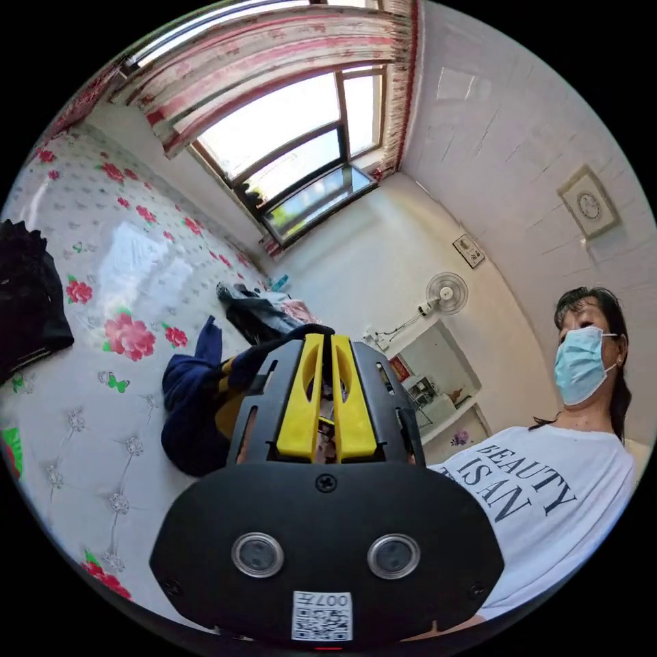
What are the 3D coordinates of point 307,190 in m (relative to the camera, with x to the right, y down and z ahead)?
(-0.296, -1.779, 1.977)

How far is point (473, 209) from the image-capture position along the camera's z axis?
5.159ft

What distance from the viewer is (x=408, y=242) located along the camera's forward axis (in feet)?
6.665

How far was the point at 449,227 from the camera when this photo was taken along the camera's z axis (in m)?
1.977

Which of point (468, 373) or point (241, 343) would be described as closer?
point (241, 343)

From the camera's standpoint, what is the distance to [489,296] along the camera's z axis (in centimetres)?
187.0

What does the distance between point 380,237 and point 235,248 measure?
163.0cm

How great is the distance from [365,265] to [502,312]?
1.857 meters

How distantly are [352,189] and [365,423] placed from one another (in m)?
2.901

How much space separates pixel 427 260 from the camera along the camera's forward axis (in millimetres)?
1997

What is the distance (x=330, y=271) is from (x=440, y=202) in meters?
1.811

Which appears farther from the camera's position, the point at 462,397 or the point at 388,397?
the point at 462,397

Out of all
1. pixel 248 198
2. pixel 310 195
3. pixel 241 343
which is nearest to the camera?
pixel 241 343

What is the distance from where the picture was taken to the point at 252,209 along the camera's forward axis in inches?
69.11

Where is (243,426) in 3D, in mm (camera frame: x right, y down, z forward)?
(-34, 35, 65)

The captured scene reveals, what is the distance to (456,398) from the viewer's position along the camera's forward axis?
6.418ft

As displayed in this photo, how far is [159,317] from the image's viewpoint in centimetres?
45.1

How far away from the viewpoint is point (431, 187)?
1891 mm

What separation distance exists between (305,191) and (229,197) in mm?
1025

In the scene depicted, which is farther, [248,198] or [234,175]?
[248,198]

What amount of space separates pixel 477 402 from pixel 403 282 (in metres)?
1.701

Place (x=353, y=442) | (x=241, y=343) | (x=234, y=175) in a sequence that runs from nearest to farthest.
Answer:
(x=353, y=442) → (x=241, y=343) → (x=234, y=175)

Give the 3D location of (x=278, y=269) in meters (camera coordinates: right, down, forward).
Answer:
(-0.643, -0.782, 2.189)
